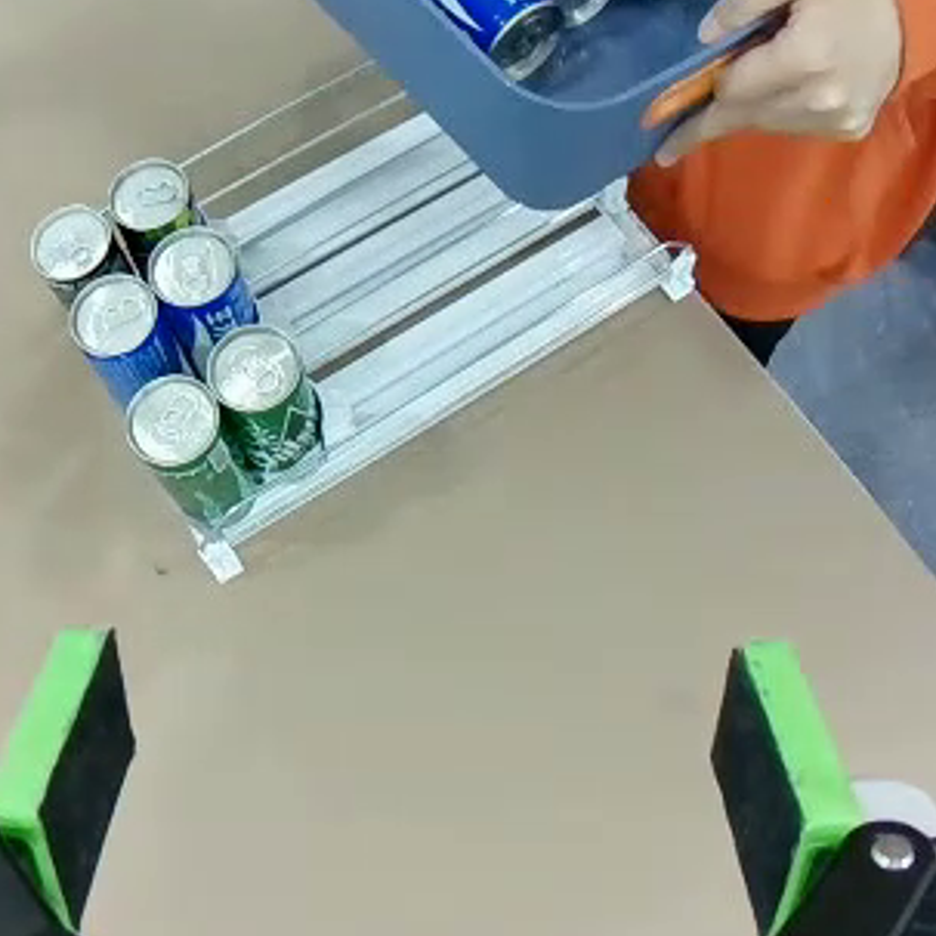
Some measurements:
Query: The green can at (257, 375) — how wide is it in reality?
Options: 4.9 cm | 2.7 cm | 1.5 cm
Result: 4.9 cm
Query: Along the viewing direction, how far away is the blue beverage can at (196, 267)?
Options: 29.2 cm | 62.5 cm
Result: 62.5 cm
